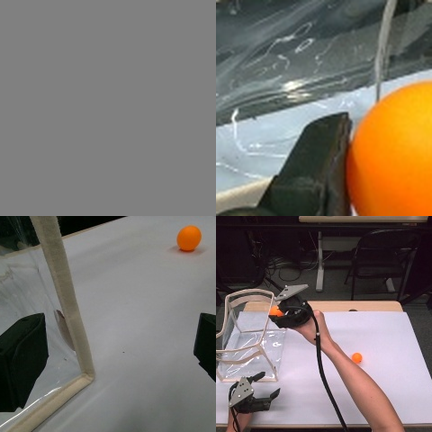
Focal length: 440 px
In the real scene, the spot at pixel (233, 37) and the spot at pixel (335, 90) are separated by 0.166 m, point to point.
The 3D distance between the spot at pixel (280, 17) and the spot at pixel (229, 196) comes to 0.197 m.
From the camera's viewpoint, the farther of the spot at pixel (263, 86) and the spot at pixel (280, 17) is the spot at pixel (263, 86).
For the spot at pixel (233, 37) versus the spot at pixel (265, 174), the deeper object is the spot at pixel (265, 174).
Measured from the camera, the spot at pixel (259, 49) is 0.334 m away.
In the depth comparison of the spot at pixel (229, 196) and the spot at pixel (335, 90), the closer one is the spot at pixel (229, 196).
